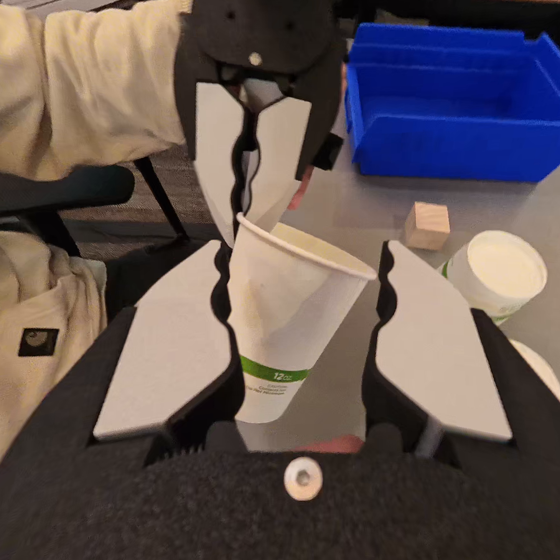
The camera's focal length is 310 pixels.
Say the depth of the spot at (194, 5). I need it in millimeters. 152 millimeters
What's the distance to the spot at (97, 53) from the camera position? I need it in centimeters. 28.0 centimeters
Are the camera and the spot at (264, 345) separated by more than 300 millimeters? no
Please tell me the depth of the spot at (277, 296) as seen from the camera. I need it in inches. 6.2 inches
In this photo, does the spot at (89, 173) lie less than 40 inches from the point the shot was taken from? yes
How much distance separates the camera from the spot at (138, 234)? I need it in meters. 1.278 meters
